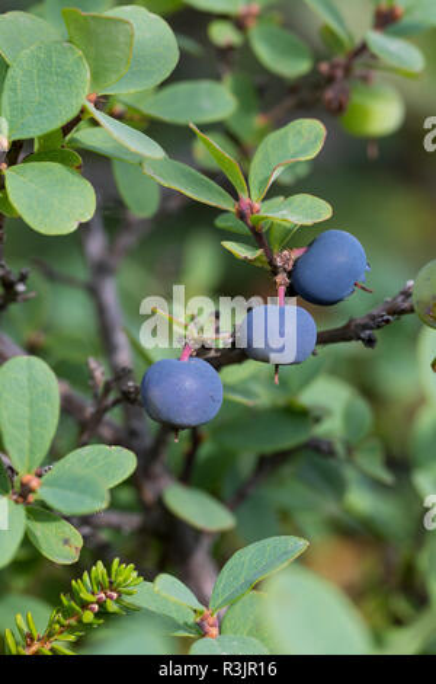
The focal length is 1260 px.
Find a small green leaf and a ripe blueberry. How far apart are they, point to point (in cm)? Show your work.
Small green leaf: pixel (253, 568), depth ≈ 13.3 cm
Ripe blueberry: pixel (182, 392), depth ≈ 13.5 cm
Gap in the image plane ≈ 2.0 cm
Depth gap = 13.5 - 13.3 = 0.2 cm
Distance = √(gap in the image plane² + depth gap²) = √(2.0² + 0.2²) = 2.0 cm
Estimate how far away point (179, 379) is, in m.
0.135
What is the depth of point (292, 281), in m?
0.144
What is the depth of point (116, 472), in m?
0.131
